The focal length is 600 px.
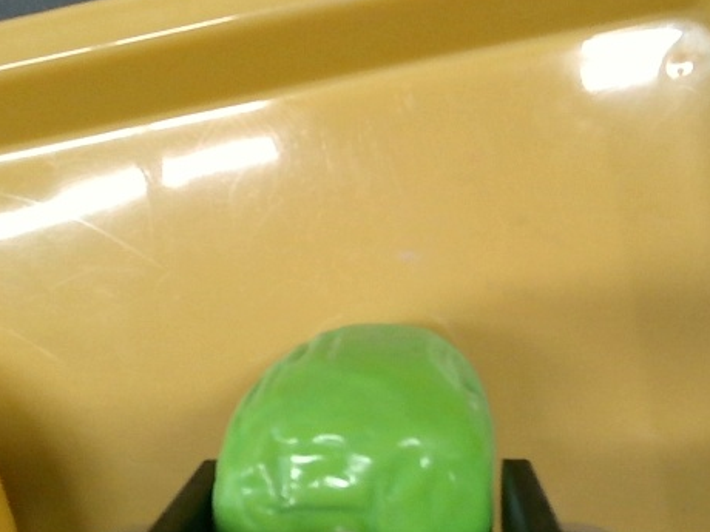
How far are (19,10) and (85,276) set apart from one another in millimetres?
85

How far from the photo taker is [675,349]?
0.175 meters

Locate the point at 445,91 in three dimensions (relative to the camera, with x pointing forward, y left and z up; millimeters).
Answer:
(179, -27, 52)

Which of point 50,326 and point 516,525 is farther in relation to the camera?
point 50,326

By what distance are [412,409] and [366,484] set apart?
1.8 cm

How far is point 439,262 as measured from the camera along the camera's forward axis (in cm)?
18.1

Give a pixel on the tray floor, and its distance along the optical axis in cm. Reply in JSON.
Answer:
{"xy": [590, 218], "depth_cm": 17.6}

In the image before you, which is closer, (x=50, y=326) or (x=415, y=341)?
(x=415, y=341)

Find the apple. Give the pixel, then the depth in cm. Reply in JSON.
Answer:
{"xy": [354, 484], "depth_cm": 11.7}

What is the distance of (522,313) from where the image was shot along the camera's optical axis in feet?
0.588

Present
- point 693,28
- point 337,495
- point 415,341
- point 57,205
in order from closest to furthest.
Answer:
point 337,495
point 415,341
point 693,28
point 57,205

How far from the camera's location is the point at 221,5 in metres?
0.159

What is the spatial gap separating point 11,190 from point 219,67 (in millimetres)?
79

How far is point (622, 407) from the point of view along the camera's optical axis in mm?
177

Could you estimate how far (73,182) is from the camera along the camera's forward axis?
0.191 m

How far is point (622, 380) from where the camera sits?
0.580 feet

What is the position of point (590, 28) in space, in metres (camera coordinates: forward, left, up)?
(0.174, -0.070, 0.070)

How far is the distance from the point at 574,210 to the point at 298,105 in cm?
8.9

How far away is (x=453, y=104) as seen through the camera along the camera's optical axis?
0.179 m
